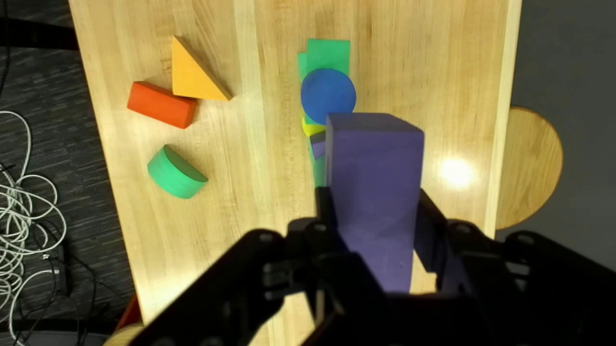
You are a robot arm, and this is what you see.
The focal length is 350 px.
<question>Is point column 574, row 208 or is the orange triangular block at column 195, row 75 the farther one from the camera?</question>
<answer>point column 574, row 208</answer>
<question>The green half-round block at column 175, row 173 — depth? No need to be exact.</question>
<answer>48 cm</answer>
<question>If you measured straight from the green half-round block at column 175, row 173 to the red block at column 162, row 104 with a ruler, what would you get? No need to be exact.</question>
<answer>9 cm</answer>
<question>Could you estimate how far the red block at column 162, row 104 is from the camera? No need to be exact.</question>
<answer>46 cm</answer>
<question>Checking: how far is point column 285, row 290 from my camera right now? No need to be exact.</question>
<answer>12 cm</answer>
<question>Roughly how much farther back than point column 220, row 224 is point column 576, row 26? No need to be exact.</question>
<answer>72 cm</answer>
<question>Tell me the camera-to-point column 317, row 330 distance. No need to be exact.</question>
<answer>8 cm</answer>
